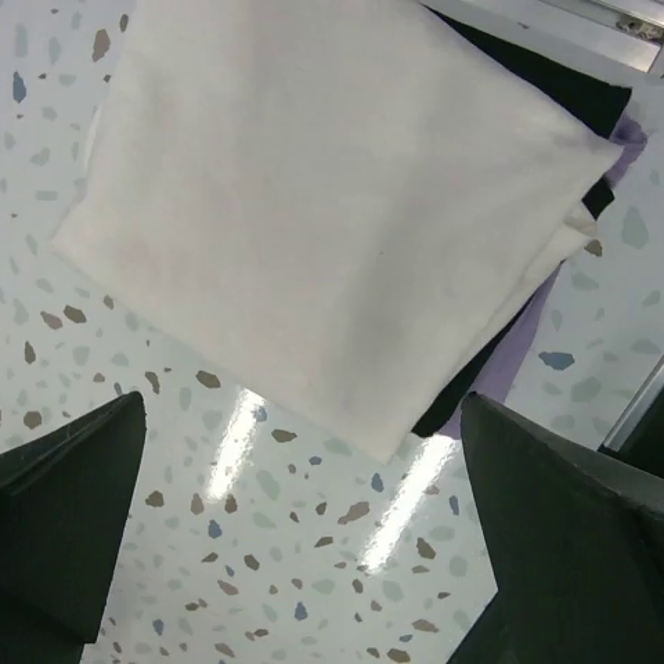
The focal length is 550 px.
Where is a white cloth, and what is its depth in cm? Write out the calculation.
Position in the image: (329, 197)
Edges: (123, 51), (508, 319)
Size in the image = √((508 − 123)² + (319 − 51)²) = 469 px
Real size ≈ 25.9 cm
Distance from the camera = focal length × real size ÷ size in the image = 550 × 25.9 ÷ 469 = 30.4 cm
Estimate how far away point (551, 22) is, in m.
0.30
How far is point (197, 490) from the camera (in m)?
0.45
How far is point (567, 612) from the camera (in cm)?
8.8
